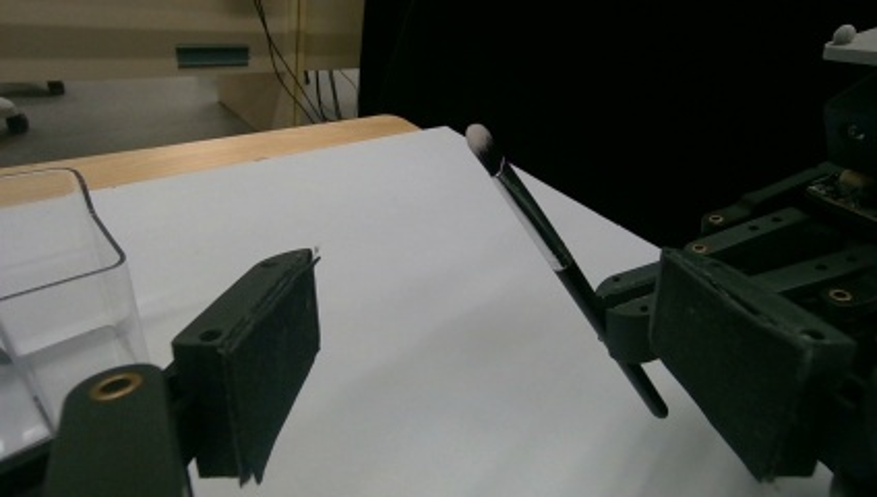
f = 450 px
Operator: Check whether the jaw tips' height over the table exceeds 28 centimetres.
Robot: No.
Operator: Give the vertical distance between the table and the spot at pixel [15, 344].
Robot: 6.5 centimetres.
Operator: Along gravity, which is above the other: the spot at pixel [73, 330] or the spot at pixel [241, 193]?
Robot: The spot at pixel [73, 330].
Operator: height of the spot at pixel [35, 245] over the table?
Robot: 6.9 centimetres.
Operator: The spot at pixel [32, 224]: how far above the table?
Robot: 7.9 centimetres.
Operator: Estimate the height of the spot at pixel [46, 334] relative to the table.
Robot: 6.5 centimetres.
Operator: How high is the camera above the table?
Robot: 22.4 centimetres.
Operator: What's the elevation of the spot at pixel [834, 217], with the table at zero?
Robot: 16.8 centimetres.
